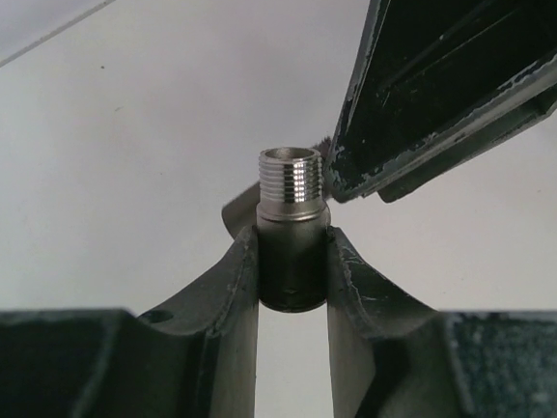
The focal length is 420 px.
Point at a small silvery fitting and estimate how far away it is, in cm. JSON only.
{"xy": [292, 209], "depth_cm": 12.8}
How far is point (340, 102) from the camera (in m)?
0.47
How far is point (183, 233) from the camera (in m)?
0.42
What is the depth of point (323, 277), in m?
0.13
